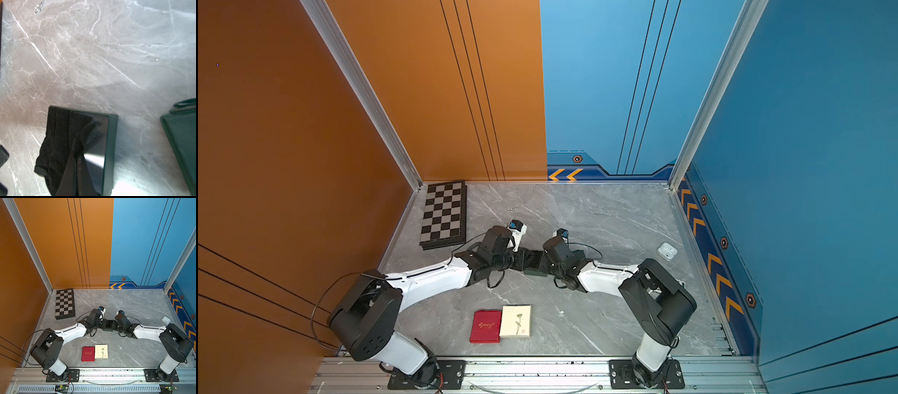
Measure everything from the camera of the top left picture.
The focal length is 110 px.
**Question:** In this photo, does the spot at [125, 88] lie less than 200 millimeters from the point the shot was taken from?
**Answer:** yes

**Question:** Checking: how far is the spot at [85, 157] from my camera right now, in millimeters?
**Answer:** 96 millimeters

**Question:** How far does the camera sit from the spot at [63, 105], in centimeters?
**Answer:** 16.9 centimeters

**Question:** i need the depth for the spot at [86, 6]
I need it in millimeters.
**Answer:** 176 millimeters

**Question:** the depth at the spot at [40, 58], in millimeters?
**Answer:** 207 millimeters

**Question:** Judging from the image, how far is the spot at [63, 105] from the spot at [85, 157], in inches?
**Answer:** 3.7 inches

